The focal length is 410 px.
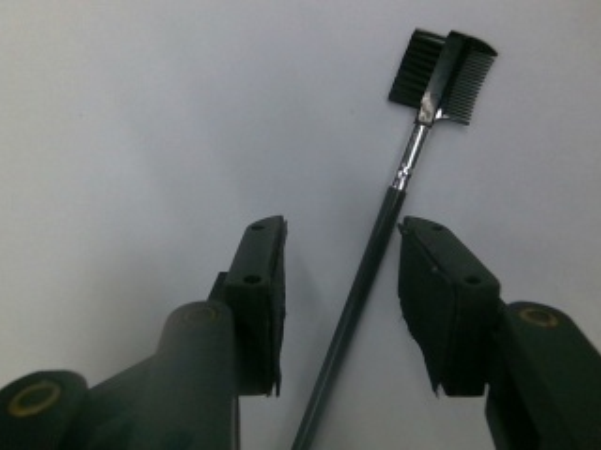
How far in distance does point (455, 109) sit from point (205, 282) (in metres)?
0.10

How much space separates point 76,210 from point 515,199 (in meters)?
0.15

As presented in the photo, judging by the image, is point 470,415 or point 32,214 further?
point 32,214

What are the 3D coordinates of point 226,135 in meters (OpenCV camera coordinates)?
(-0.025, -0.030, 0.137)

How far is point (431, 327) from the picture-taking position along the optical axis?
8.0 cm

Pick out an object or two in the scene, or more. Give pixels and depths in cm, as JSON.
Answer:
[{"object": "black thin-handled comb brush", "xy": [399, 188], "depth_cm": 12.5}]

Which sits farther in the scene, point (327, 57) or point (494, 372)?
point (327, 57)

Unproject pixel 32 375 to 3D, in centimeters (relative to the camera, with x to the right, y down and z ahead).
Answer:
(-4.0, 2.3, 6.1)

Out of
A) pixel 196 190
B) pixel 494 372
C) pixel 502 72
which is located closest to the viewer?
pixel 494 372

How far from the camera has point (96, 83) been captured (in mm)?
146

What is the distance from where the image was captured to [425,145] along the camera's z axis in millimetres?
125

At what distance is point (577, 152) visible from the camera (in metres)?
0.12

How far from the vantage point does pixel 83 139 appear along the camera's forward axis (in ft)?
0.49

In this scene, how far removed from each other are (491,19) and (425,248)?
8.2 cm

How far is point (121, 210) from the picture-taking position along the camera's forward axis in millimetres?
147

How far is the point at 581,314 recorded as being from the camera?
11.9 centimetres

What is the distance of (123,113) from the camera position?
145 millimetres

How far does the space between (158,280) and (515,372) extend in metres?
0.12
